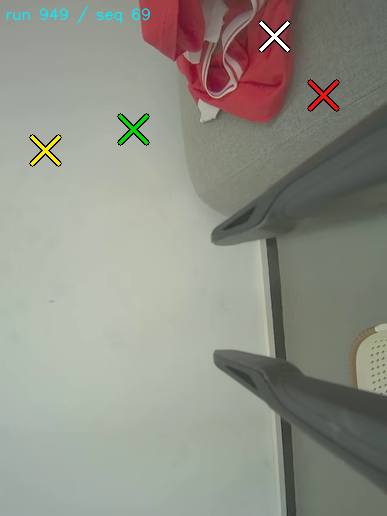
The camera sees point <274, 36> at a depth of 266 mm.
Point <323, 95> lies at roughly 276 mm from the camera.
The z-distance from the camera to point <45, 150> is 553 mm.
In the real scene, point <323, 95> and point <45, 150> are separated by 503 mm, point to point.
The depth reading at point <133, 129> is 632 mm.
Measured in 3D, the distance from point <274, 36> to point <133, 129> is 428 mm.
